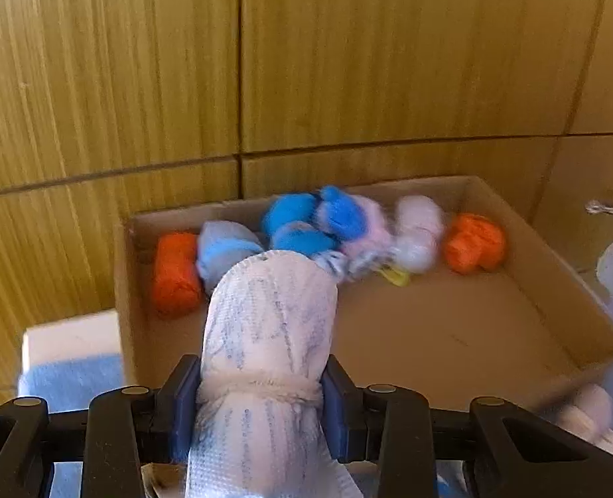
Q1. farther from camera: pixel (505, 111) than the table seen at (71, 379)?
A1. yes

Q2. farther from camera: pixel (591, 32) than pixel (72, 340)?
A2. yes

Q3. farther from camera: the cardboard box seen at (589, 319) than pixel (397, 276)?
A3. no

